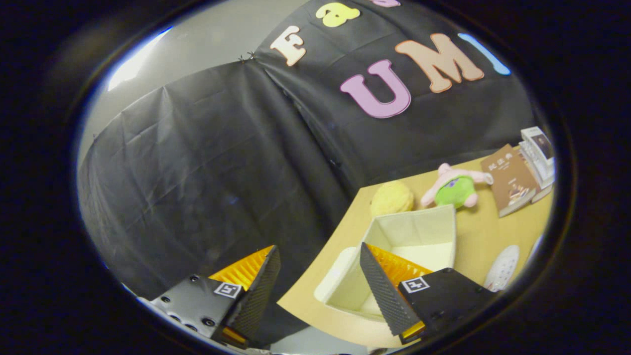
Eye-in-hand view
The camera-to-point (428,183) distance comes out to 54 centimetres.
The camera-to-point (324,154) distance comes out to 98 centimetres.
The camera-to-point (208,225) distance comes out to 54 centimetres.
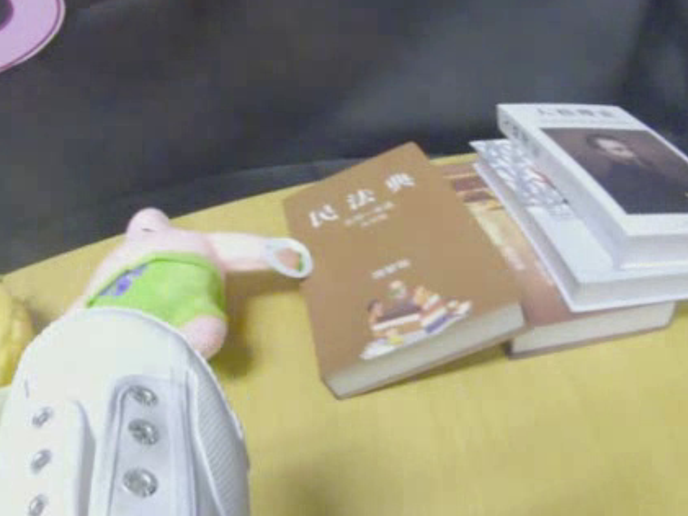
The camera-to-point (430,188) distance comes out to 52 centimetres.
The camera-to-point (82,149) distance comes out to 72 centimetres.
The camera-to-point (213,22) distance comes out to 64 centimetres.
